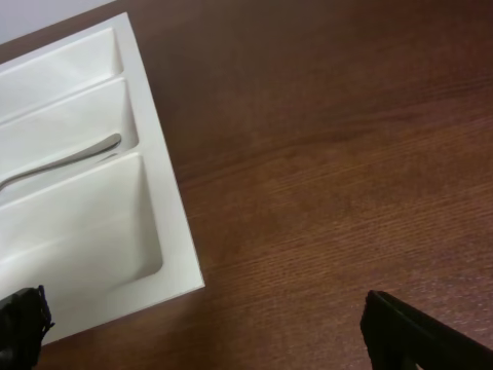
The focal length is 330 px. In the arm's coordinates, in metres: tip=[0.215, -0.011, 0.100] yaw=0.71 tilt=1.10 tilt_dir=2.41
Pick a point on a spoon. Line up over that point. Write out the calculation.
Spoon: at (9, 180)
Going straight down, the gripper lands at: (251, 368)
Error right in the picture ≈ -0.220 m
Error up in the picture ≈ 0.168 m
Picture right, in the arm's axes = (cos(yaw), sin(yaw)) = (cos(0.71), sin(0.71)) = (0.758, 0.652)
Picture up, in the arm's axes = (-sin(yaw), cos(yaw)) = (-0.652, 0.758)
Move = error right × picture right + error up × picture up = -0.220 × (0.758, 0.652) + 0.168 × (-0.652, 0.758) = (-0.276, -0.016) m
Goal = tip + move = (0.215, -0.011) + (-0.276, -0.016) = (-0.061, -0.027) m
Length of the move = √((-0.276)² + (-0.016)²) = 0.276 m
Already lined up (within 0.02 m)? 0.276 ≥ 0.02, so no
